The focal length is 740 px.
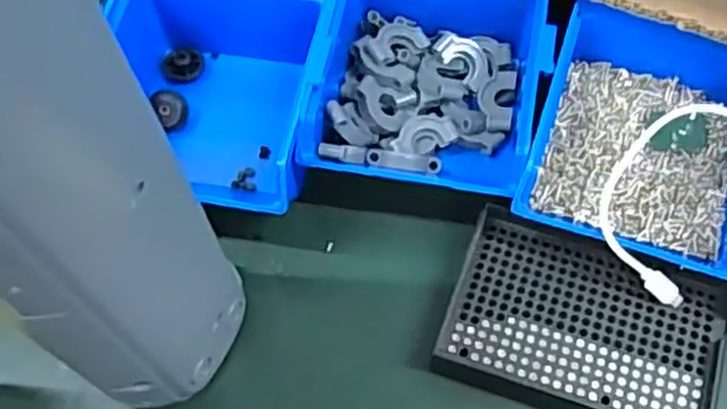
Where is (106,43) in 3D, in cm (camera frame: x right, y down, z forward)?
(-7.0, -4.4, 21.2)

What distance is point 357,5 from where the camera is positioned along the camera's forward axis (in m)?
0.44

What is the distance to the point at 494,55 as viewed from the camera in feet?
1.46

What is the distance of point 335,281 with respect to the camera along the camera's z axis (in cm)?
39.7

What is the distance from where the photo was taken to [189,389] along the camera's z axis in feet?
1.17

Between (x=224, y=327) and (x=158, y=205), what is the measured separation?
0.362ft

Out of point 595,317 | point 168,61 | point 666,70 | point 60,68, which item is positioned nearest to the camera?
point 60,68

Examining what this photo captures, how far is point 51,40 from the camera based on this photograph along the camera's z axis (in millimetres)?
190

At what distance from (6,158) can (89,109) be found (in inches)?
1.10

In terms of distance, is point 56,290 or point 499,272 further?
point 499,272

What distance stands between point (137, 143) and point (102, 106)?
2.4 cm

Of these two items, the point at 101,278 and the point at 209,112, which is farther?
the point at 209,112

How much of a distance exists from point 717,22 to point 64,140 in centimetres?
32.3

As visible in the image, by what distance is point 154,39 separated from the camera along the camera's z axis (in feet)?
1.49

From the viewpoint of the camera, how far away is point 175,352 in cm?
32.5

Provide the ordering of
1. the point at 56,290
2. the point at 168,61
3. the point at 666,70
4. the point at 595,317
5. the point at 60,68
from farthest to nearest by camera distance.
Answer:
the point at 168,61 → the point at 666,70 → the point at 595,317 → the point at 56,290 → the point at 60,68

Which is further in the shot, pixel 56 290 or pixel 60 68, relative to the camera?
pixel 56 290

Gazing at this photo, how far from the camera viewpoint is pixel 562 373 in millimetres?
354

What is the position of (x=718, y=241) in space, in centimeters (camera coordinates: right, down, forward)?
(18.3, 1.9, 36.8)

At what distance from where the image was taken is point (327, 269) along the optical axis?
40.0 cm

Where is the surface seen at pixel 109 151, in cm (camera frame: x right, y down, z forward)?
(-7.4, -1.6, 22.7)

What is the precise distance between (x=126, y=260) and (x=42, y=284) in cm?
3.1

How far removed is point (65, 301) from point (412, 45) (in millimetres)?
260
